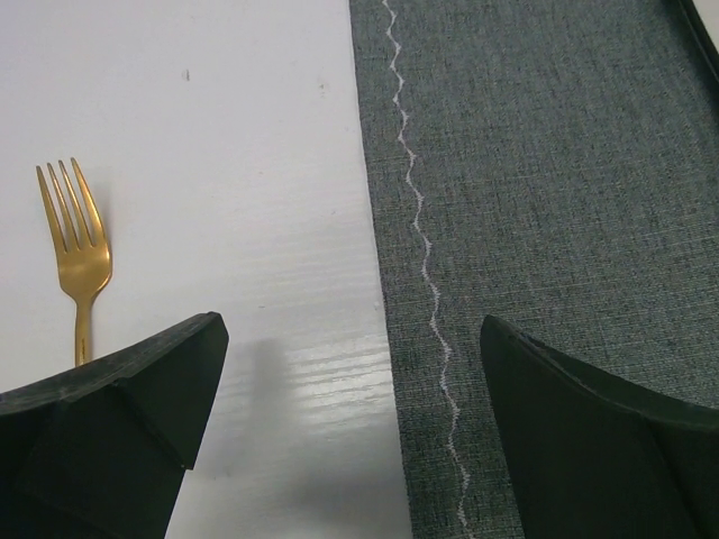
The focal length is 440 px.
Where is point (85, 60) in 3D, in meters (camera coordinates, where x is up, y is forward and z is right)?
(0.118, 0.240, -0.154)

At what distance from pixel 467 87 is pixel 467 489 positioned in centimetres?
18.1

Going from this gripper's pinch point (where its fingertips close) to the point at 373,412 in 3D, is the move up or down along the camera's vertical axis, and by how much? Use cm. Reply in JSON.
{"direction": "down", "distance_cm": 3.8}

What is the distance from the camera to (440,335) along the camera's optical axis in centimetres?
18.0

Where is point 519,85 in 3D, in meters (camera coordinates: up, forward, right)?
(0.093, 0.216, 0.077)

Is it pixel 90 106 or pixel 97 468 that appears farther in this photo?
pixel 90 106

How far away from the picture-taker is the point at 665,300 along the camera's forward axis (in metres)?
0.179

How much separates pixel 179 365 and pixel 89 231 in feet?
0.398

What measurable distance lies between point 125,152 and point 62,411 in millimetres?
182

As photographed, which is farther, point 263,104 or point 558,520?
point 263,104

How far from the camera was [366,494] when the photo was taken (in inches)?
6.42

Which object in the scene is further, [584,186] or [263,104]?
[263,104]

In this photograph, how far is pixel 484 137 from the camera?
20.8 cm

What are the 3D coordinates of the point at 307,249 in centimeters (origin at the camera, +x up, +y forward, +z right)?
(1.1, 19.6, -2.5)

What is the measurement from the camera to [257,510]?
0.536 ft

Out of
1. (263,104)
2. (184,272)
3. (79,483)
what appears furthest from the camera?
(263,104)

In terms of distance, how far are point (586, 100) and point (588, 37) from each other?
0.039 metres

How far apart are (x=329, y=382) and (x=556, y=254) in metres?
0.110

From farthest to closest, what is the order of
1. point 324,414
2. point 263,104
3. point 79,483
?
point 263,104 → point 324,414 → point 79,483

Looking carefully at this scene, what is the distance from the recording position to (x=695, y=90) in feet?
0.677

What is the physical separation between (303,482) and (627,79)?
236mm

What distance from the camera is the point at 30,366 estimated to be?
186 mm

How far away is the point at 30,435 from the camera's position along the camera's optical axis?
66 millimetres

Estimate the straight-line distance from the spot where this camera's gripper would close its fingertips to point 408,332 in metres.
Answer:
0.039

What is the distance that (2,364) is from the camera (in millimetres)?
187

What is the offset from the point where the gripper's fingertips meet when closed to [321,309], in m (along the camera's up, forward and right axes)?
(0.001, 0.037, -0.013)

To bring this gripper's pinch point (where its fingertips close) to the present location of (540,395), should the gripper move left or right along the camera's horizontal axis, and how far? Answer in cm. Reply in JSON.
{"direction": "right", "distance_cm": 4.5}
